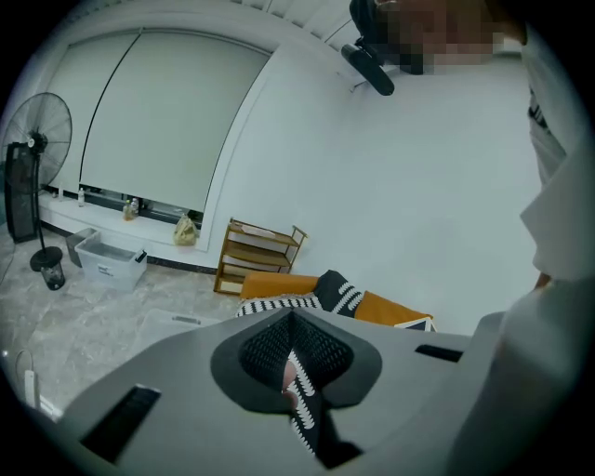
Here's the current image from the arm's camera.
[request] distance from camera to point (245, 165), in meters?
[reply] 1.125 m.
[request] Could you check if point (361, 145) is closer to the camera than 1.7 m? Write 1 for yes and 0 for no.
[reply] 1
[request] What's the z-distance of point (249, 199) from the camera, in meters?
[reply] 1.252 m.
